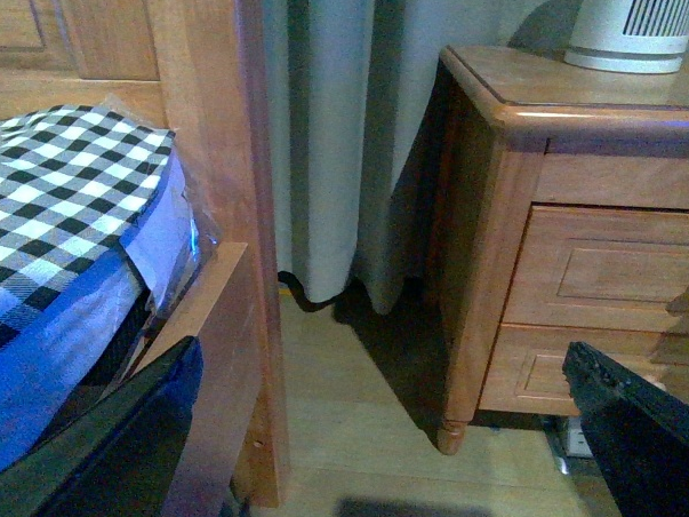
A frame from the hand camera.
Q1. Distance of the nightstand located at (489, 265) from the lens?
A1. ~46.1 cm

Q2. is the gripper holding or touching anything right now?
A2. no, the gripper is open and isn't holding anything.

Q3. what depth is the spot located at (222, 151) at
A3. ~33.3 cm

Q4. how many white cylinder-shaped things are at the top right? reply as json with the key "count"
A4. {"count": 1}

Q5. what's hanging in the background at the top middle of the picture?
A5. a grey-blue curtain

